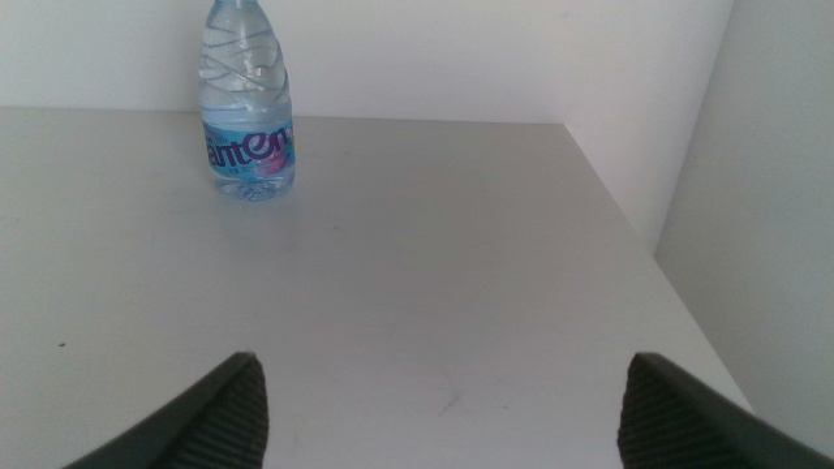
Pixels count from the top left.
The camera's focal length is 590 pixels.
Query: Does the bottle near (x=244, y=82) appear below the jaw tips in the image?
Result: no
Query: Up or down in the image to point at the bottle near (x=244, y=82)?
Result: up
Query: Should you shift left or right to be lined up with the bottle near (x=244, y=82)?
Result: left
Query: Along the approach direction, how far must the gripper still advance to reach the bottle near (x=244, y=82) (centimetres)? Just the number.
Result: 33.6
